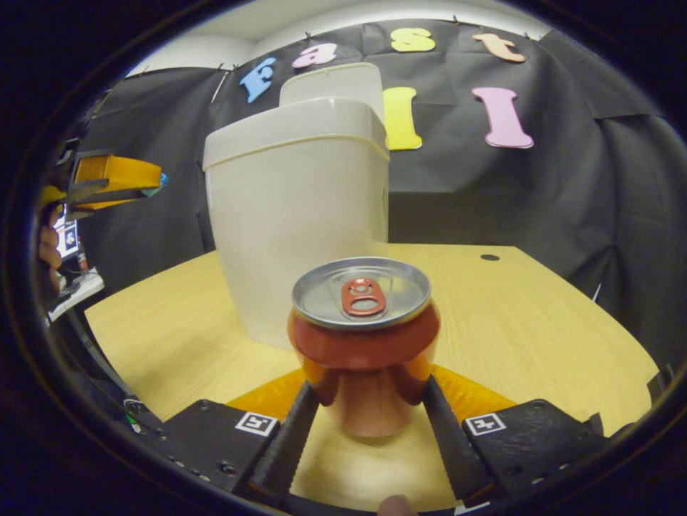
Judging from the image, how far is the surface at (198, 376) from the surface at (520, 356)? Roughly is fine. A straight line from the surface at (198, 376) to the surface at (520, 356) would be 38 cm long.
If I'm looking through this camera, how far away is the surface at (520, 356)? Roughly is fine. The depth of the surface at (520, 356) is 18 cm.
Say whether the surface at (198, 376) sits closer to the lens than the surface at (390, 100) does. Yes.
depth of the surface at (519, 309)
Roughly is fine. The camera depth at the surface at (519, 309) is 26 cm.
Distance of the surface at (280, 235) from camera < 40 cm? Yes.
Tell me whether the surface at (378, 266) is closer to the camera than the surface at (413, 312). No.
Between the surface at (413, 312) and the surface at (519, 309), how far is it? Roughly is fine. The real-world distance between the surface at (519, 309) and the surface at (413, 312) is approximately 31 cm.
